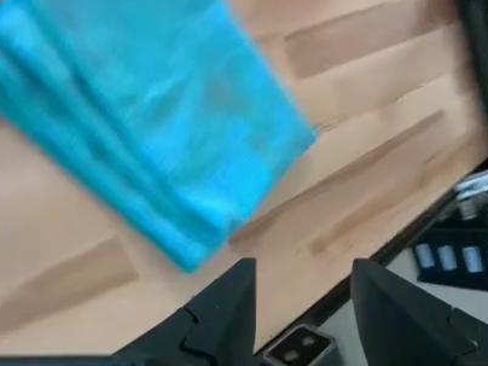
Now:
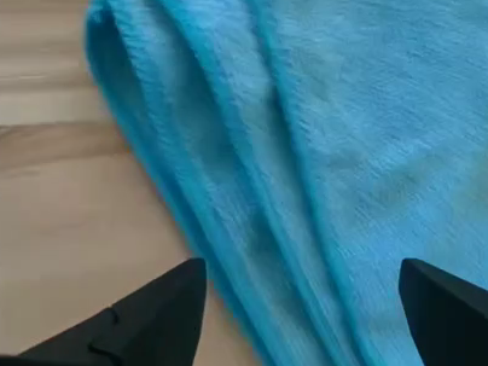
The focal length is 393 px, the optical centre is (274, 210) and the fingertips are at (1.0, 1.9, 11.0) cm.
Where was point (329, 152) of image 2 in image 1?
[118, 98]
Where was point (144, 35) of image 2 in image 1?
out of view
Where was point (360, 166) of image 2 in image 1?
[139, 101]
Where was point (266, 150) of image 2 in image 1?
[83, 106]
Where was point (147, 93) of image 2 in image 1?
[6, 89]
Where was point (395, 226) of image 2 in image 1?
[170, 127]
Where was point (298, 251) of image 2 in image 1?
[121, 156]
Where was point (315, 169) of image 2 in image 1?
[114, 108]
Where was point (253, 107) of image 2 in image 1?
[66, 83]
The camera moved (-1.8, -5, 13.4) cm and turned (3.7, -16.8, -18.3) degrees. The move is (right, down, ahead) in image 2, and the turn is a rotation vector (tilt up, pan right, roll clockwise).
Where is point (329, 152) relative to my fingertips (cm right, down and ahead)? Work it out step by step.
Same point in image 1: (118, 98)
Lens distortion: small
Without the rotation = (118, 98) rotated by (-3.7, 16.8, 18.3) degrees = (276, 108)
Shift in x = 276 − 329 = -53 px
Pixels from centre = 276 − 274 = 2 px
Depth = (focal length × move right − pixels from centre × move ahead) / shift = (393 × (-1.8) − 2 × 13.4) / (-53) = (-707.4 − 26.8) / (-53) = -734.2 / (-53) = 13.9 cm
Right of the camera = (x − centre x) × depth / focal length = (329 − 274) × 13.9 / 393 = 1.9 cm
Down from the camera = (y − centre y) × depth / focal length = (152 − 210) × 13.9 / 393 = -2.1 cm
From the fingertips = (right, down, depth) − fingertips = (1.9, -2.1, 13.9) − (1.0, 1.9, 11.0) = (0.9, -4.0, 2.9) cm
Between the fingers? no
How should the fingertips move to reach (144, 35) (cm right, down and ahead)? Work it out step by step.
Same point in image 1: out of view, so can't triangulate
Estimated depth ≈ 10.9 cm
Right of the camera = (x − centre x) × depth / focal length = (144 − 274) × 10.9 / 393 = -3.6 cm
Down from the camera = (y − centre y) × depth / focal length = (35 − 210) × 10.9 / 393 = -4.9 cm
From the fingertips = (right, down, depth) − fingertips = (-3.6, -4.9, 10.9) − (1.0, 1.9, 11.0) = (-4.6, -6.8, -0.1) cm
Between the fingers? no
